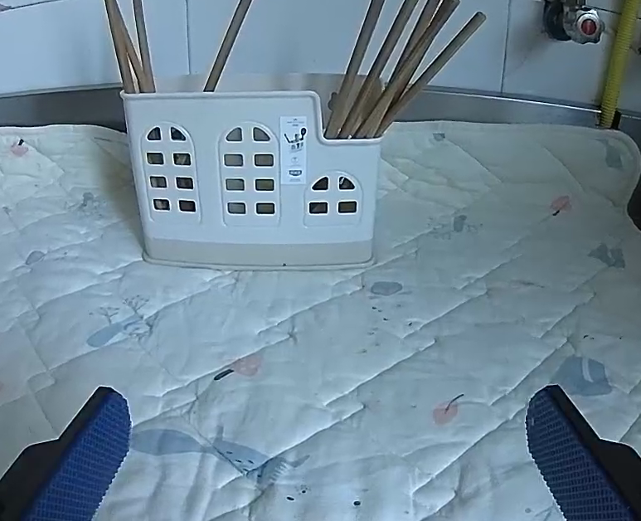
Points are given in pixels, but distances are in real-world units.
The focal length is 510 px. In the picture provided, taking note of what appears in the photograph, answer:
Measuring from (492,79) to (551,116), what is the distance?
73 mm

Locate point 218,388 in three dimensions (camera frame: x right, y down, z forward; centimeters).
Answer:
(-6.1, 7.6, 29.3)

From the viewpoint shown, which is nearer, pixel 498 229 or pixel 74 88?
pixel 498 229

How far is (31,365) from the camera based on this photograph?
11.70 inches

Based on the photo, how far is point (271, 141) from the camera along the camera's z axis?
352 millimetres

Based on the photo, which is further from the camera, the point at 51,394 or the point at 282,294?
the point at 282,294

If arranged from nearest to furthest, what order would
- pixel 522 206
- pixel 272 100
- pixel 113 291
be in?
pixel 272 100, pixel 113 291, pixel 522 206

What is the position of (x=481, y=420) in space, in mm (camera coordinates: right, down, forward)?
(91, 91, 270)

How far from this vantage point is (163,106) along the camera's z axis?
1.119 feet

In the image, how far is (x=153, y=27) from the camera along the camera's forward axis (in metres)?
0.487

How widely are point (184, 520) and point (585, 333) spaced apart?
0.947 feet

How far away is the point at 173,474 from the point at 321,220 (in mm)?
219

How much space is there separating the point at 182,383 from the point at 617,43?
514 millimetres

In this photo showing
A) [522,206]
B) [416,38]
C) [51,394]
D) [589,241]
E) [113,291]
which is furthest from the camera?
[522,206]

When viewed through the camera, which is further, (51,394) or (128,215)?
(128,215)

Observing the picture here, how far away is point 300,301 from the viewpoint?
0.368m

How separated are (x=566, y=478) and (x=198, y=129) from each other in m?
0.327

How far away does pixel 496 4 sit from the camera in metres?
0.445

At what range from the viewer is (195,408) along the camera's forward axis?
0.913 ft

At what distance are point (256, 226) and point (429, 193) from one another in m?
0.205

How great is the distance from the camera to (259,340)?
33.1 centimetres

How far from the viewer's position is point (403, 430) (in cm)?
26.6

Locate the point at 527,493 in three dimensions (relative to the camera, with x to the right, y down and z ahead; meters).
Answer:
(0.105, 0.118, 0.225)
